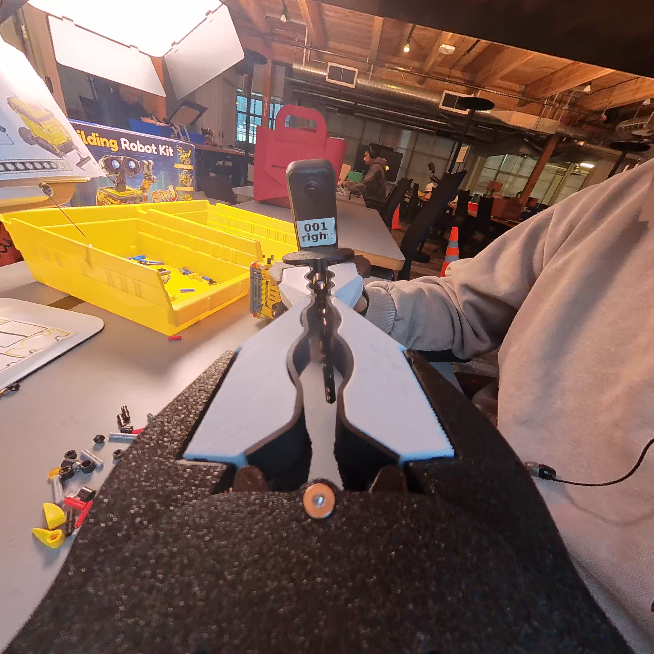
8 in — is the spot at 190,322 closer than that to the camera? no
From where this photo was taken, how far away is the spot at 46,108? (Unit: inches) 11.7
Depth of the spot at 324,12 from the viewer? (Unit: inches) 175.1
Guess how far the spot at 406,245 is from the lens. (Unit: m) 1.387
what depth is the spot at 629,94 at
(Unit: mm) 4282
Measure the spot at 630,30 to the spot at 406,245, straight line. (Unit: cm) 400.0
